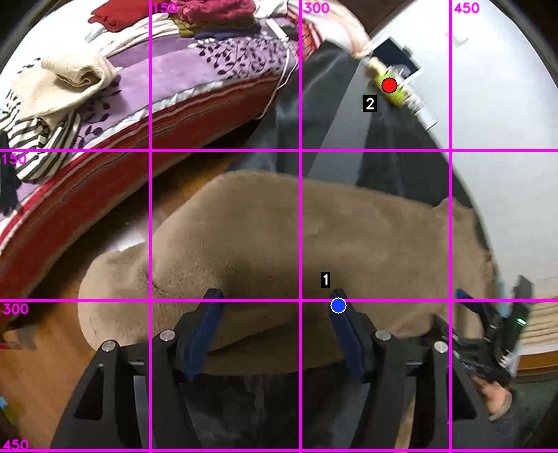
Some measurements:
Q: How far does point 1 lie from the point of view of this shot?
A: 9.4 cm
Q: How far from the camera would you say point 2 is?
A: 26.7 cm
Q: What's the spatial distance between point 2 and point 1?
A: 38.9 cm
